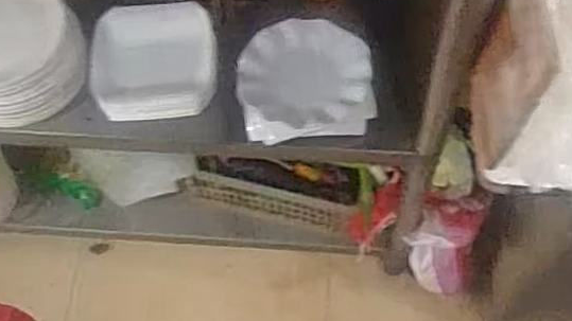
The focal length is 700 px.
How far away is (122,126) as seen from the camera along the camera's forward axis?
45.14 inches

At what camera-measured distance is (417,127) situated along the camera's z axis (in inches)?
43.32

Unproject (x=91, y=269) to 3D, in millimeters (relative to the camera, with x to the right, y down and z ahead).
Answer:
(-460, 259, 1660)

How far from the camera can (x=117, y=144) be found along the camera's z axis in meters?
1.165

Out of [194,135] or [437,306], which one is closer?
[194,135]

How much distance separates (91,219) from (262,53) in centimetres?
67.1

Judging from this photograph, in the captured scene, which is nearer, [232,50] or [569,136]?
[569,136]

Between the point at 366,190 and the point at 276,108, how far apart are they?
1.273ft

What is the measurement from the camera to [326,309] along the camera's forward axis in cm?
161.2

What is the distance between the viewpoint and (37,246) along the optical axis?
165.8 cm

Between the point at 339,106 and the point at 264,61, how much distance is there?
0.143 meters

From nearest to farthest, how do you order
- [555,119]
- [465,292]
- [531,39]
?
[531,39] → [555,119] → [465,292]

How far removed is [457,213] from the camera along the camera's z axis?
133.2 centimetres

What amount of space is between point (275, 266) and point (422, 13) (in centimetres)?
78.6

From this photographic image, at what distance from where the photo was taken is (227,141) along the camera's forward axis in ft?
3.717

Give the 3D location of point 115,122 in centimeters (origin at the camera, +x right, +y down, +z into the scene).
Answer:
(-28.2, -6.3, 115.3)

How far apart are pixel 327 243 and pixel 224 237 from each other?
0.233m

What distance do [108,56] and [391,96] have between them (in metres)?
0.460

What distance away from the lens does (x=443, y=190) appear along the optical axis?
1.362 meters

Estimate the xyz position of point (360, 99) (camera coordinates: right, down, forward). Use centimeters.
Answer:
(11.8, -9.8, 111.1)

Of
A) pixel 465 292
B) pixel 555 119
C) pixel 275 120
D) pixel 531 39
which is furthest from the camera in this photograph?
pixel 465 292

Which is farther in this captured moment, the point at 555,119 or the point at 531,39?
the point at 555,119

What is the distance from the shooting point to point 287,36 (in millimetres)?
1155
